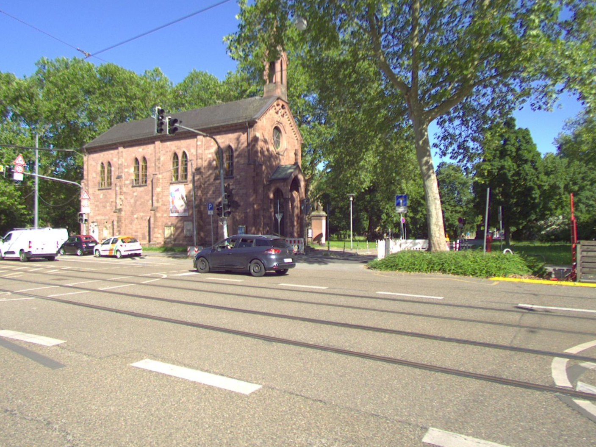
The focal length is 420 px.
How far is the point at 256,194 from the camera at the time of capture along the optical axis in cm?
3100

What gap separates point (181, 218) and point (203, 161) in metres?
4.96

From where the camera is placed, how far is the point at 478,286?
47.6ft

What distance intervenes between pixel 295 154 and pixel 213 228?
10321mm

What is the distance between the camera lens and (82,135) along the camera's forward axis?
46738 millimetres

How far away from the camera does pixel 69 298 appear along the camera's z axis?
1057 cm

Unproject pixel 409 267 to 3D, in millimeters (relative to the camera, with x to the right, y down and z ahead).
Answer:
(4330, 1678, 17151)

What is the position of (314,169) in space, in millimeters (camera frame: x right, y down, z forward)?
(1784, -6092, 49673)

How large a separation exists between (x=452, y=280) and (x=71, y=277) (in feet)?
48.5

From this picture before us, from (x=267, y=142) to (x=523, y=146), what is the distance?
2917 cm

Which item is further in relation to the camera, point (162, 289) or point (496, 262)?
point (496, 262)

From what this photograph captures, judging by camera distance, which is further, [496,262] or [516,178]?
[516,178]

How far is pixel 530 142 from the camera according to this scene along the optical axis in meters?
46.8

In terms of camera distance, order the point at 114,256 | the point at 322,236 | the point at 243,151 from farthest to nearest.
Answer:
the point at 322,236
the point at 243,151
the point at 114,256

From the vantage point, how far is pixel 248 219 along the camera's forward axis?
30861mm

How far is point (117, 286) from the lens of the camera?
1323 centimetres

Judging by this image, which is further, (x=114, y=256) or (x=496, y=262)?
(x=114, y=256)

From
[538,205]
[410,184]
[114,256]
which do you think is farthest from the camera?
[410,184]

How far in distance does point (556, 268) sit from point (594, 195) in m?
46.4

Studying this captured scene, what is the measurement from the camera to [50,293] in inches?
445

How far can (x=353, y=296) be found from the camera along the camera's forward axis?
11078mm

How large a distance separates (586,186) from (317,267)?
166 ft

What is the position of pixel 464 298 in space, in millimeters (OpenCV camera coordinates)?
(4041, 1799, 10816)
